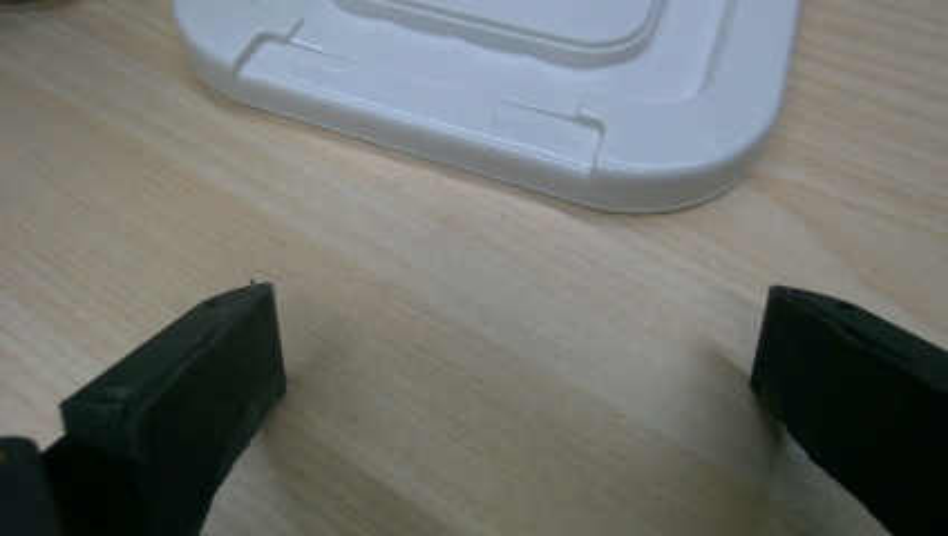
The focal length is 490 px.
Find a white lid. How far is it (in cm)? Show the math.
Location: (504, 110)
Edges: (253, 106), (779, 106)
Apparent size = 779 - 253 = 526 px
True size ≈ 13.1 cm
Distance from the camera = focal length * true size / apparent size = 490 * 13.1 / 526 = 12.2 cm
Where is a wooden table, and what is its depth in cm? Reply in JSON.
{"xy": [470, 336], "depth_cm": 10.1}
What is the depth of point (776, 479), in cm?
8.8
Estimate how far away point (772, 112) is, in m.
0.113
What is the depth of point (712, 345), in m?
0.100
